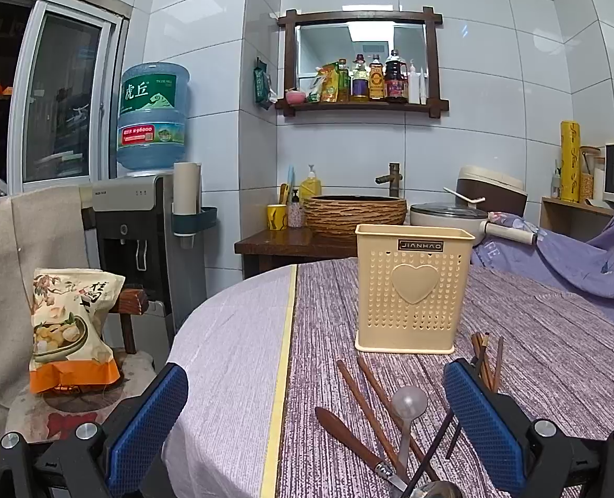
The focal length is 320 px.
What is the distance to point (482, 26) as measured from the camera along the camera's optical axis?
3.620ft

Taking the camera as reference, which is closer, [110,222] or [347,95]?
[110,222]

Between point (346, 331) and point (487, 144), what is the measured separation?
4.123 ft

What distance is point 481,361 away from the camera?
0.334 m

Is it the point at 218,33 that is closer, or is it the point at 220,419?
the point at 220,419

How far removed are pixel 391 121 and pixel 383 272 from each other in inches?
46.40

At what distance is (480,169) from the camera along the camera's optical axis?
1.111 metres

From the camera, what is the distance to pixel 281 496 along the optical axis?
18.1cm

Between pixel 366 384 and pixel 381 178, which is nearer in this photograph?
pixel 366 384

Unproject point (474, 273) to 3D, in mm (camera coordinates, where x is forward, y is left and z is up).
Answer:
(704, -409, -56)

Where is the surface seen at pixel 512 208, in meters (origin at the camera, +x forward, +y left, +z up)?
(1.062, -0.797, 0.174)

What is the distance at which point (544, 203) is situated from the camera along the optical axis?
1.200 metres

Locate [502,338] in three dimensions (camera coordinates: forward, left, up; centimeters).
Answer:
(39.0, -28.4, -12.6)

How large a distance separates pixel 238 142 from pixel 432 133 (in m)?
0.840

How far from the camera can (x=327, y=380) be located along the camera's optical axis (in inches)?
13.14

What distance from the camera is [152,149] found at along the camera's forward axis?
956mm

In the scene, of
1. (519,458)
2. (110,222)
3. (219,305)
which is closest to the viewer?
(519,458)

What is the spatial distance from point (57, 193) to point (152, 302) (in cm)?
52.1

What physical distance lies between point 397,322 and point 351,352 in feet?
0.231

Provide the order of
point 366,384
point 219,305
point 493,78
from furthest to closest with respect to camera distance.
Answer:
point 493,78 → point 219,305 → point 366,384

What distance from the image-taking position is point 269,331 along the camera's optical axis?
45.6cm

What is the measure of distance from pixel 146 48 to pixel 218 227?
0.925 metres

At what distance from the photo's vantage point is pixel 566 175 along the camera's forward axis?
102.3 cm
